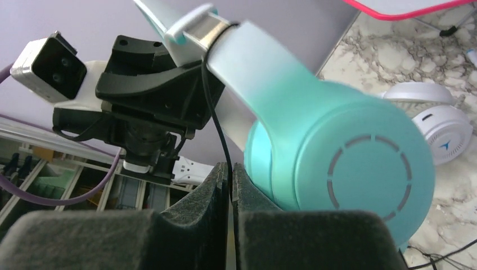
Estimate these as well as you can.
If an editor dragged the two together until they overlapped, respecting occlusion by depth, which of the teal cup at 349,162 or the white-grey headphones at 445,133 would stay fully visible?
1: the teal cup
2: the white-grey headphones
1
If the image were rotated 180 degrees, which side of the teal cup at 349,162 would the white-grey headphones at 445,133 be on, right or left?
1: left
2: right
1
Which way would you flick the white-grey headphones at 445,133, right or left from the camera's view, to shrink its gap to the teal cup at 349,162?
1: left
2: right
1
